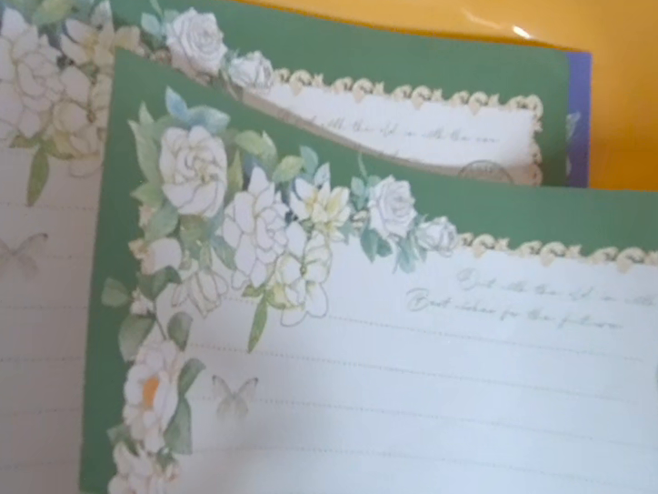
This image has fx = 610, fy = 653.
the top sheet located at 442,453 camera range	13.6cm
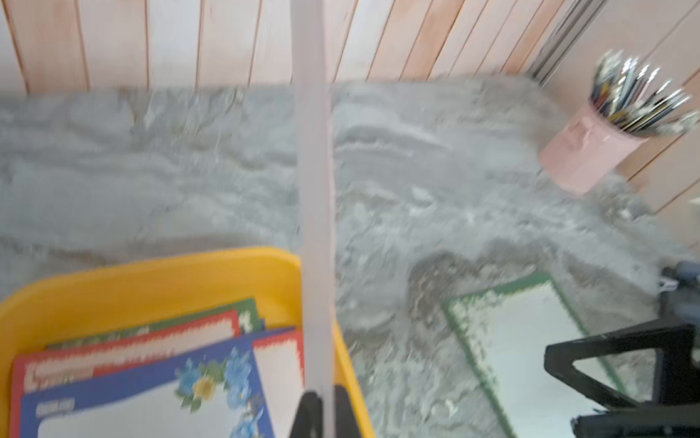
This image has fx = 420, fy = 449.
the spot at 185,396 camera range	34.5cm
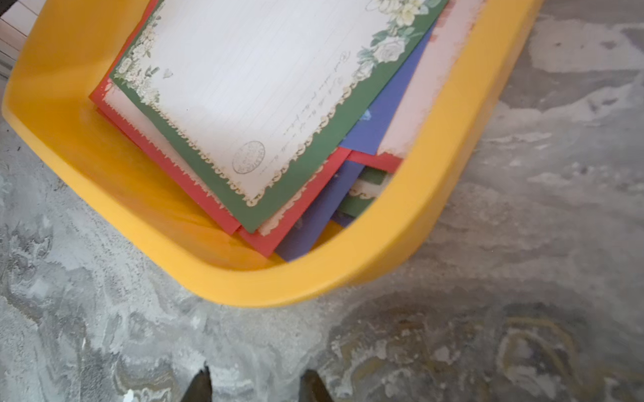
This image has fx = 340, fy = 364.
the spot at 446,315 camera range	12.4cm
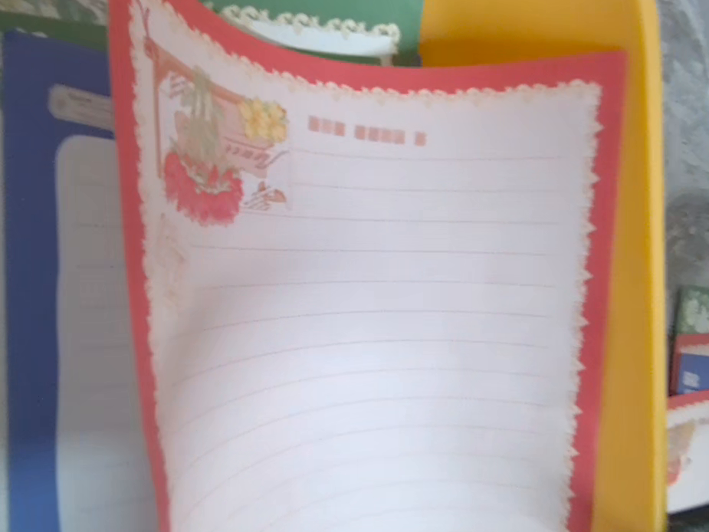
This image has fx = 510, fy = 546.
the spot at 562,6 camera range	13.8cm
